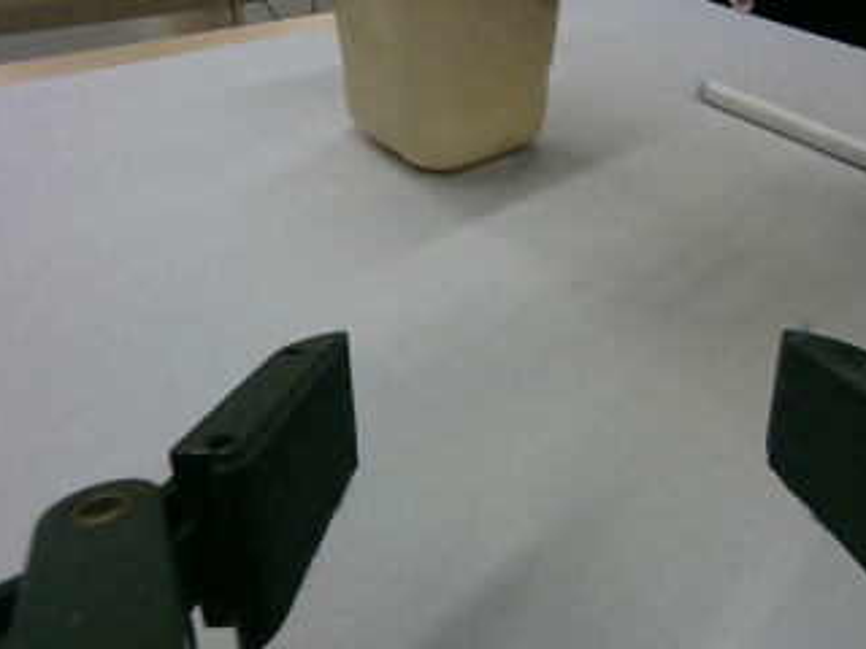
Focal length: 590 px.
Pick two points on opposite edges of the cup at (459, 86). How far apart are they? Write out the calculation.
Actual size ~ 9.8 cm
Endpoints: (345, 86), (548, 86)
Apparent size = 548 - 345 = 203 px
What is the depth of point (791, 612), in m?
0.146
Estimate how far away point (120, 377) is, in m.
0.181
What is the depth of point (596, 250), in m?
0.252
